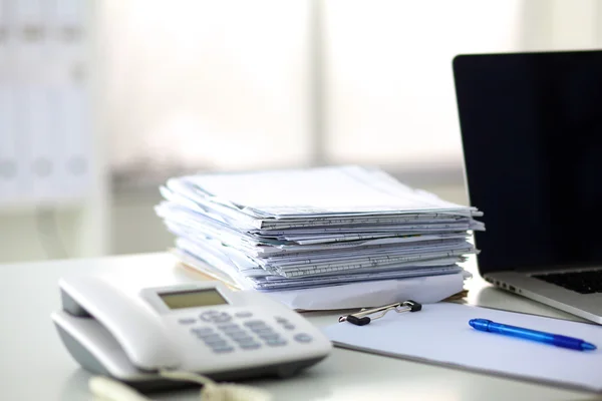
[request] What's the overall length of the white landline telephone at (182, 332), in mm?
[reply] About 223 mm
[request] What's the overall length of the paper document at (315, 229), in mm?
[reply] About 328 mm
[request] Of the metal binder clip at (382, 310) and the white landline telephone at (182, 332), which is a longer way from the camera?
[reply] The metal binder clip
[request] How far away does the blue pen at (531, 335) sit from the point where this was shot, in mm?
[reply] About 1245 mm
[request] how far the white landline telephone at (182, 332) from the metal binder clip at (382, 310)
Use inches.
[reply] About 10.7 in
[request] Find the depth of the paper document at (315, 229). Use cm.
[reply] About 138.4 cm
